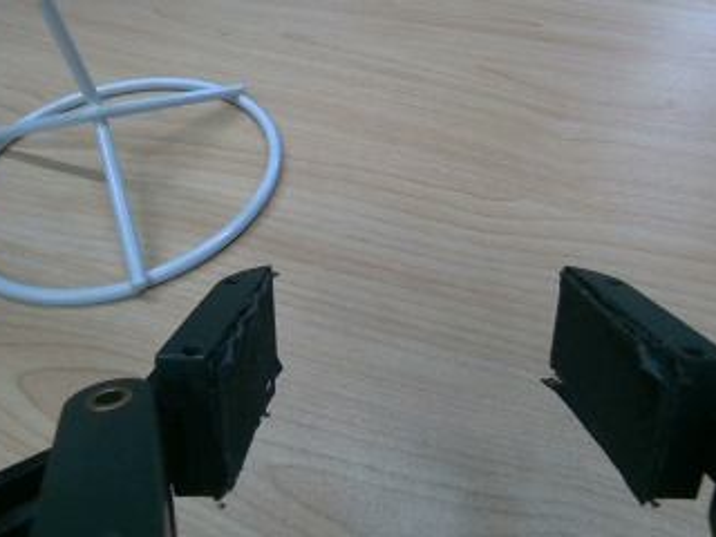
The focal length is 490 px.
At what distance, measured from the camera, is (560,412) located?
144 millimetres

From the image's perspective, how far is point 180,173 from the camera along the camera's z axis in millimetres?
214

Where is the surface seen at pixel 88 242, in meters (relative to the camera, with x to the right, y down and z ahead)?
(-0.104, -0.010, 0.191)

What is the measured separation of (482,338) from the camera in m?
0.16

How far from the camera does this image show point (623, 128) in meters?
0.23

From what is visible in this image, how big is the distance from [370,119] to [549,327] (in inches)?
5.12

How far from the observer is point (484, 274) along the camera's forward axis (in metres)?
0.18

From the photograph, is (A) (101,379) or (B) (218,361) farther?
(A) (101,379)

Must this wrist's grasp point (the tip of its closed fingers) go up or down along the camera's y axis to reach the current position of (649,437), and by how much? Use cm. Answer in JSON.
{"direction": "down", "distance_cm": 1.9}

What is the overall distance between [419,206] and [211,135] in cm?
10.6

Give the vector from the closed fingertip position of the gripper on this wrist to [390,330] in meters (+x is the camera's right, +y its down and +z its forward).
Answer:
(-0.001, 0.014, 0.051)

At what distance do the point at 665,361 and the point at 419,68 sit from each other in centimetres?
22.6

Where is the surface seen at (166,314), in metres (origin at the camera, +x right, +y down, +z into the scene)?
(-0.066, 0.016, 0.170)

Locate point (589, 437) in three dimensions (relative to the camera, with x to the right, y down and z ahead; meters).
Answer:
(0.068, 0.049, 0.139)

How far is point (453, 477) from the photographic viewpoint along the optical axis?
0.441 ft

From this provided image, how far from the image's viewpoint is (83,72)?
0.617 feet

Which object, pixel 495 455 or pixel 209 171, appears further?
pixel 209 171

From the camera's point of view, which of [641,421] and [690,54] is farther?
[690,54]

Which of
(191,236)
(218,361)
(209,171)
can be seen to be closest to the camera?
(218,361)

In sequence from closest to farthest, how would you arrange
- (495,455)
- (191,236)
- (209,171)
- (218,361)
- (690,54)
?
(218,361) → (495,455) → (191,236) → (209,171) → (690,54)

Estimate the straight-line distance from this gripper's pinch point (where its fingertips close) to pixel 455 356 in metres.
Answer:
0.05

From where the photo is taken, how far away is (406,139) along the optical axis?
223mm

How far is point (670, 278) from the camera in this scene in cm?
17.2

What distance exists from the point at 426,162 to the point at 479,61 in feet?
0.29

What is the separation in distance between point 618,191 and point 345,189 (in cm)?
11.4

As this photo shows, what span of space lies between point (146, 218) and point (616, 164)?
0.20m

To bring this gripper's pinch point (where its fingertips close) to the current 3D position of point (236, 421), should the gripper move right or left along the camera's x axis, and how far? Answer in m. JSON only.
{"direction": "left", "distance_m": 0.032}
